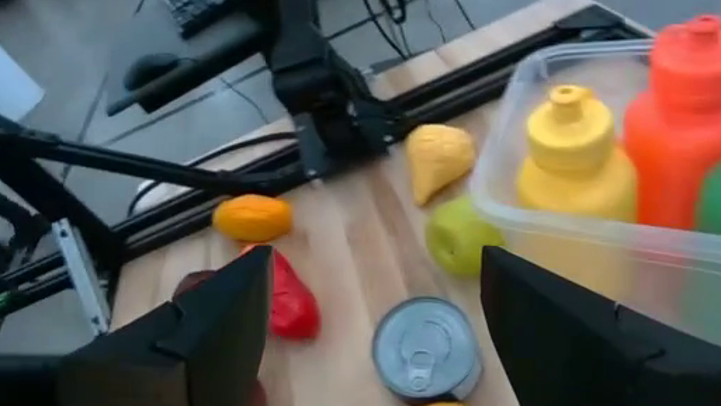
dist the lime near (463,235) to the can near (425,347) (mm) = 99
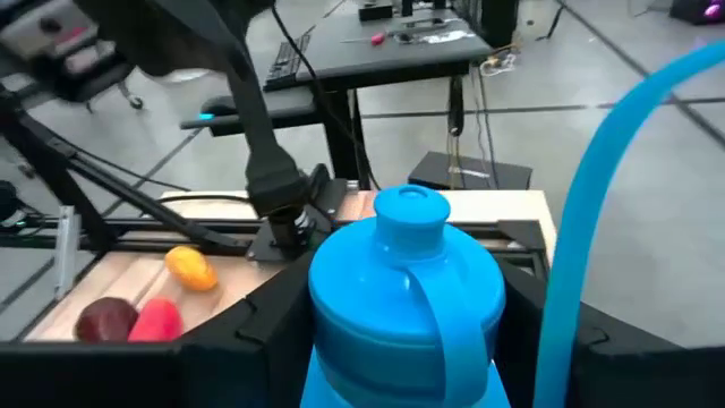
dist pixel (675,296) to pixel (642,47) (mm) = 2761
